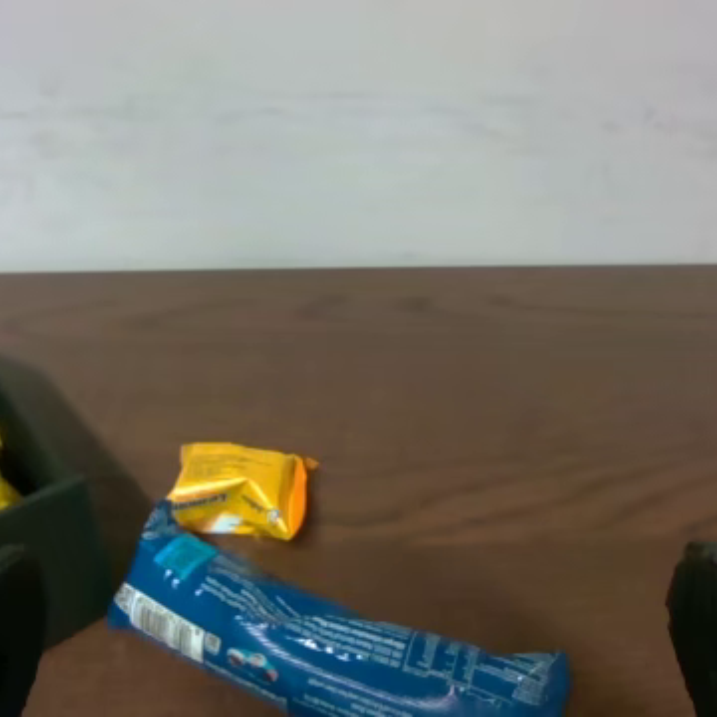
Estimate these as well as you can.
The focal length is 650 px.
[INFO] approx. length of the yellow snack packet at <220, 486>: 0.062 m
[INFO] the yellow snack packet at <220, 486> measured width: 0.041 m
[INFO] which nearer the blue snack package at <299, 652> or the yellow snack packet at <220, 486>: The blue snack package
